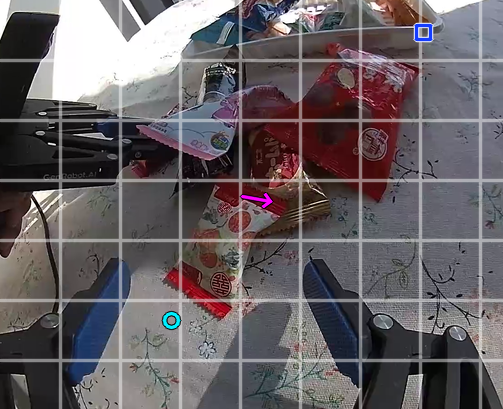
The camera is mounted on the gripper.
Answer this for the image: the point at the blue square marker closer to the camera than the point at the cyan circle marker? No
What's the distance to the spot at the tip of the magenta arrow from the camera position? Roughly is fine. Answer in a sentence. The camera's distance to the spot at the tip of the magenta arrow comes out to 16 cm.
